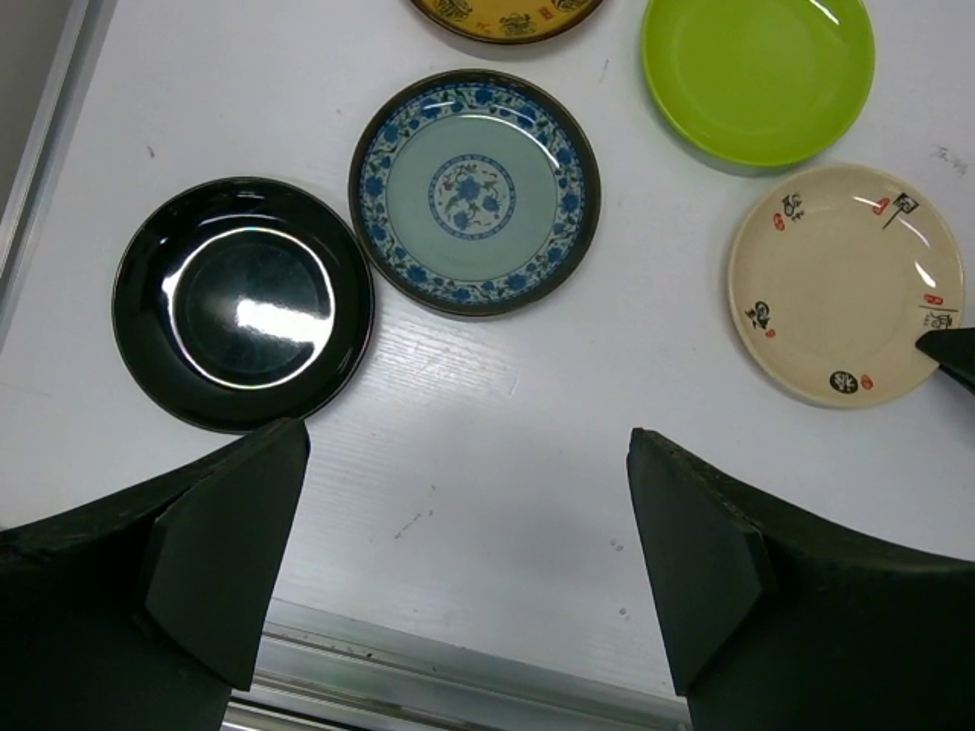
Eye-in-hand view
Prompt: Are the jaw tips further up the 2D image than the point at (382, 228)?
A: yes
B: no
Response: B

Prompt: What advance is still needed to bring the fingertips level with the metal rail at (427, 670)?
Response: 0.006 m

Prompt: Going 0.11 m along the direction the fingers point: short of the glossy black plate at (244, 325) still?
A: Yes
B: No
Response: A

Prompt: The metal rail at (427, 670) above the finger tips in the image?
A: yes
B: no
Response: B

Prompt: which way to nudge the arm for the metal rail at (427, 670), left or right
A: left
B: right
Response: A

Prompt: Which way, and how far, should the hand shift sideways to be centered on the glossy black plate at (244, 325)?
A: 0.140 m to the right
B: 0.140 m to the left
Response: B

